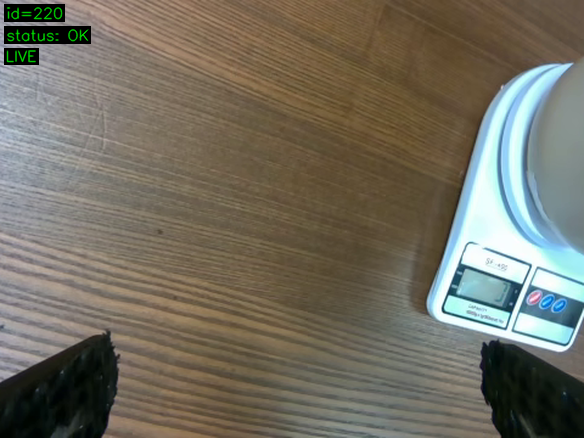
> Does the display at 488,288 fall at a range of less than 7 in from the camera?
no
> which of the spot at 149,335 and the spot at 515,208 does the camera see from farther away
the spot at 515,208
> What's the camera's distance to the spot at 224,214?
9.7 in
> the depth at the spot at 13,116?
8.4 in
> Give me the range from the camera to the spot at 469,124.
11.8 in
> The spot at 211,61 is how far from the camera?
9.5 in
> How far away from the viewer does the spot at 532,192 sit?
10.3 in
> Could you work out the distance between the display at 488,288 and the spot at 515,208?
2.5 in
